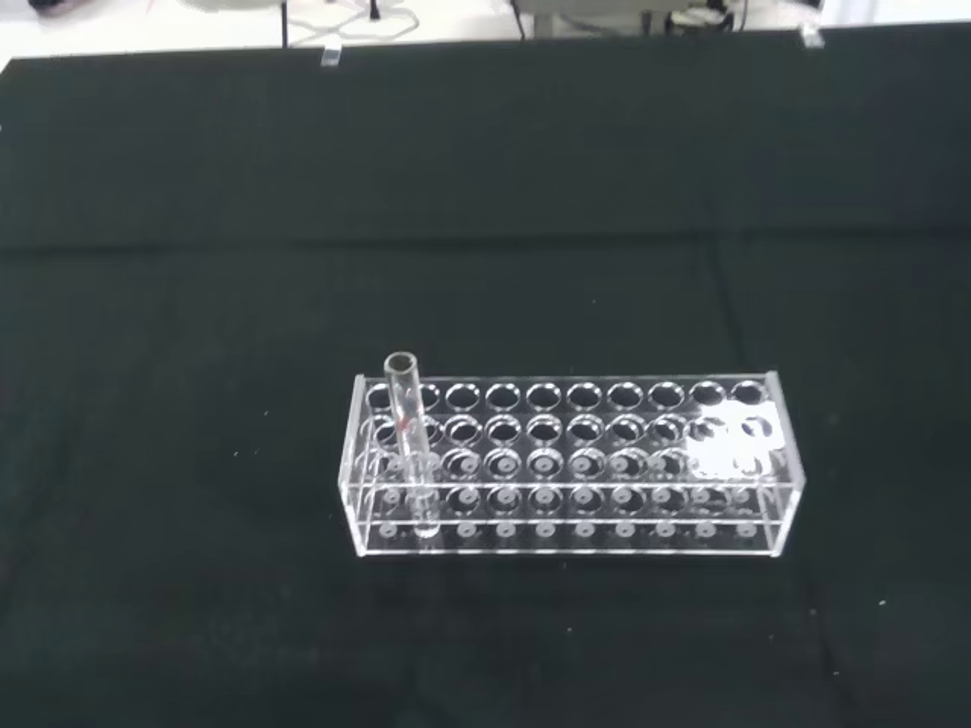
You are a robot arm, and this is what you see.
how wide would u say the rack near 609,525 is
I need it in meters.
It's about 0.103 m across.
What is the maximum extent of the rack near 609,525 (meters)?
Approximately 0.247 m.
Depth reading at the rack near 609,525 (meters)?
Somewhere near 0.557 m.
What depth does the camera see the tube near 407,446 at (meters)?
Close to 0.492 m.
Judging from the image, how far is the tube near 407,446 from the rack near 609,525 (meters)?
0.143 m
